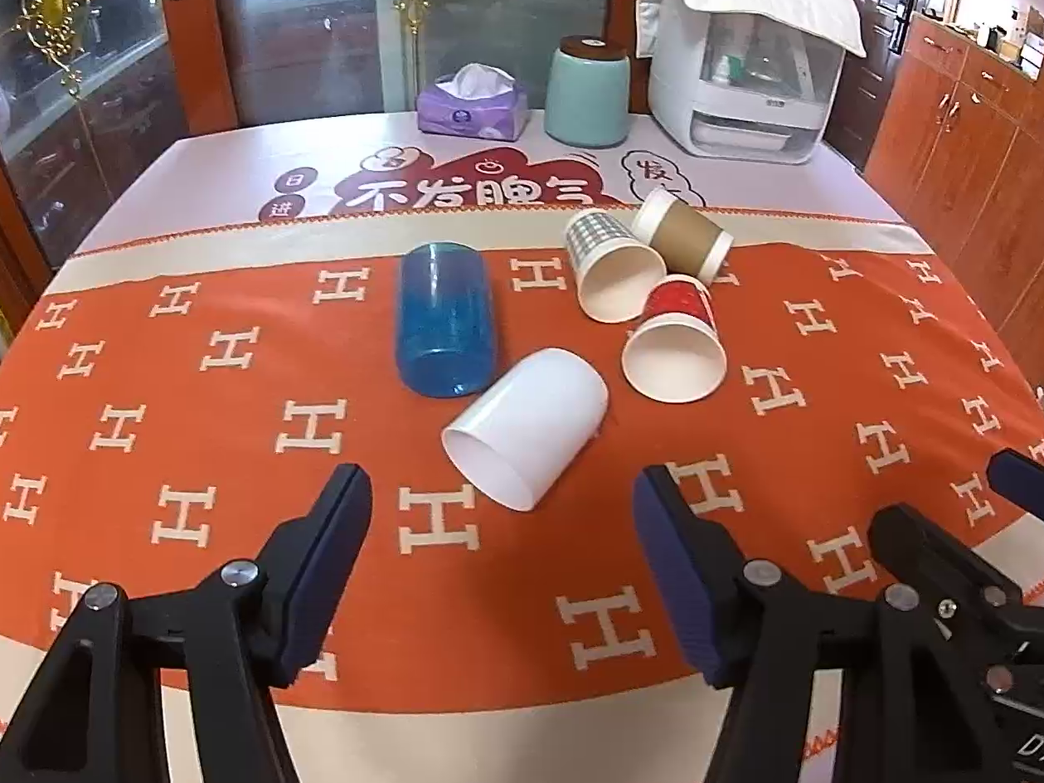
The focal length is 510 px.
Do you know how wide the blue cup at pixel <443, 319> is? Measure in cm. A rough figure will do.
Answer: 7cm
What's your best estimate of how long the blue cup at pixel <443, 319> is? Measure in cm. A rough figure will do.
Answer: 12cm
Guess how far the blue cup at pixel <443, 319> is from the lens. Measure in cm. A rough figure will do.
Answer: 34cm
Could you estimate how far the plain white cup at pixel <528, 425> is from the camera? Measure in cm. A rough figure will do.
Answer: 29cm
